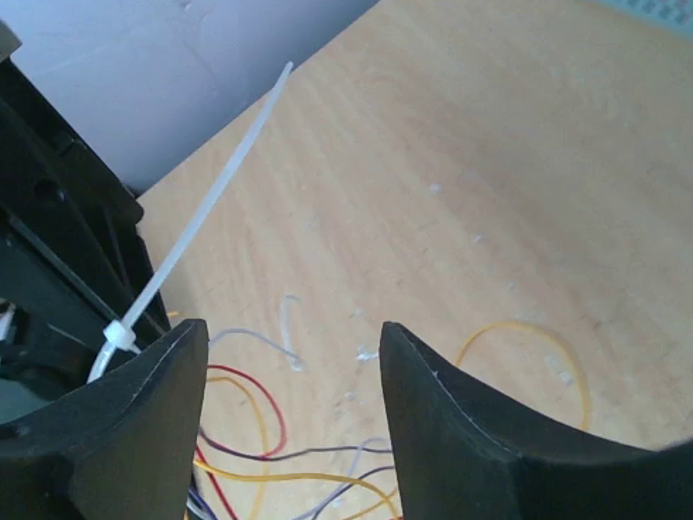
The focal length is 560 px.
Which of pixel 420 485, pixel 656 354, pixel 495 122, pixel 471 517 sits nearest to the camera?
pixel 471 517

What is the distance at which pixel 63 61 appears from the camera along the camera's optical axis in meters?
0.623

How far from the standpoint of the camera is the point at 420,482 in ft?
0.340

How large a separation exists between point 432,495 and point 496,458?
34 millimetres

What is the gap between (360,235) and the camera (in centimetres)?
51.6

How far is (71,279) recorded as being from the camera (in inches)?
6.85

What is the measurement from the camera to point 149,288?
0.639 feet

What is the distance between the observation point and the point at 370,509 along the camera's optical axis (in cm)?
39.4

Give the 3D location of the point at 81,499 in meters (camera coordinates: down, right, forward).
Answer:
(0.028, -0.031, 0.062)

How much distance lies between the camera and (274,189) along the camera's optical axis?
603mm

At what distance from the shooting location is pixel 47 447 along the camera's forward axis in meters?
0.063

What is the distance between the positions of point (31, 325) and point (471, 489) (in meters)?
0.185

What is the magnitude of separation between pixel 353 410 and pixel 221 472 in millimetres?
130

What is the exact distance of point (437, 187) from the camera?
0.501m

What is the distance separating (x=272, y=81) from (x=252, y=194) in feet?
0.722

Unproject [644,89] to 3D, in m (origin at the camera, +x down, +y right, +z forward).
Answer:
(-0.133, 0.232, 0.450)

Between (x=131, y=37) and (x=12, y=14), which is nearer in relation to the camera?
(x=12, y=14)

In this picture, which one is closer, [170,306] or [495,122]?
[495,122]

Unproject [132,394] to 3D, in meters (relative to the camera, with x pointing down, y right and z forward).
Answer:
(0.022, -0.035, 0.088)

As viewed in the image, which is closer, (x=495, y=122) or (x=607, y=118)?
(x=607, y=118)

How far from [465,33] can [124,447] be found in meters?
0.582

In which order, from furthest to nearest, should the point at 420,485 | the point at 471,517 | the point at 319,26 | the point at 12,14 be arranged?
the point at 319,26
the point at 12,14
the point at 420,485
the point at 471,517

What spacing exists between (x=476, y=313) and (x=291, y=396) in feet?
0.553
